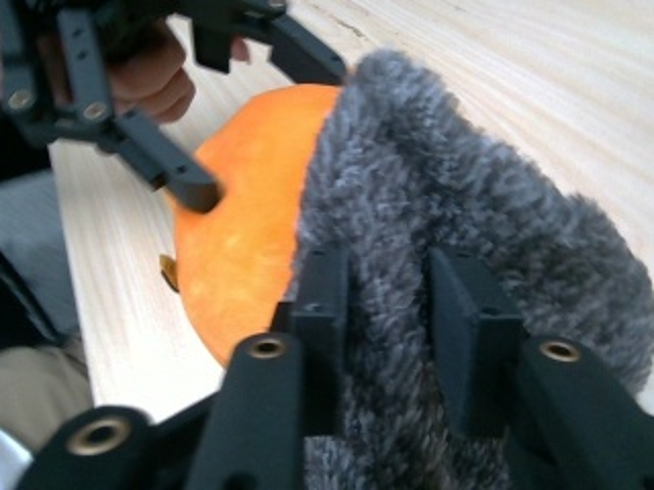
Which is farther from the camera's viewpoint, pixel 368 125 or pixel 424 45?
pixel 424 45

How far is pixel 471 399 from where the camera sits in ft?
0.24

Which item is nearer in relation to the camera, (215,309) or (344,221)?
(344,221)

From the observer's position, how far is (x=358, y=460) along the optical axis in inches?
3.52

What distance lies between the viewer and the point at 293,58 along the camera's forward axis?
18.6 cm

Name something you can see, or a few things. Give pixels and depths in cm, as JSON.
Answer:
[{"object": "hat", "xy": [483, 233], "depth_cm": 10.4}, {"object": "plush", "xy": [248, 227], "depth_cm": 14.1}]

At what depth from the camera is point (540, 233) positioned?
0.336 ft

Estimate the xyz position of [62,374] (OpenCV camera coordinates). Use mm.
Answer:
(-183, 90, 313)

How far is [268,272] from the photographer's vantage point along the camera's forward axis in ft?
0.39

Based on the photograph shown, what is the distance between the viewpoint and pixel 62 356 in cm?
32.6

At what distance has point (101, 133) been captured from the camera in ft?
0.49

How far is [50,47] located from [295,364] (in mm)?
172

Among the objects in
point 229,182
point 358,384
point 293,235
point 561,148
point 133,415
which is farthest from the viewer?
point 561,148

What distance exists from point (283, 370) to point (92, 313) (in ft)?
0.71

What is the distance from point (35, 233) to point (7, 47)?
4.914 ft

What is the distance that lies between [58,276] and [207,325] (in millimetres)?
1357

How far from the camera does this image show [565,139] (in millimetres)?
248

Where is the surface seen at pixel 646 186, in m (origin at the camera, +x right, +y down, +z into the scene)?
(0.162, -0.029, 0.217)
